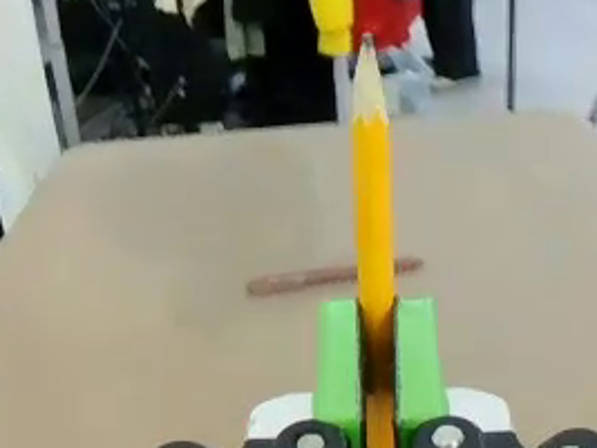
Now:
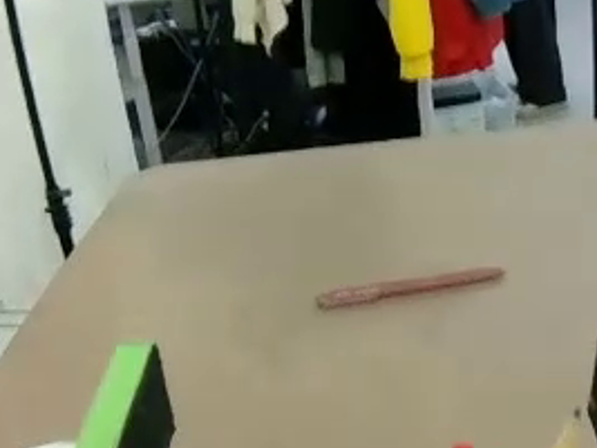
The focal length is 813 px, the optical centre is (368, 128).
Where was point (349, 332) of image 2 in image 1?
[279, 317]
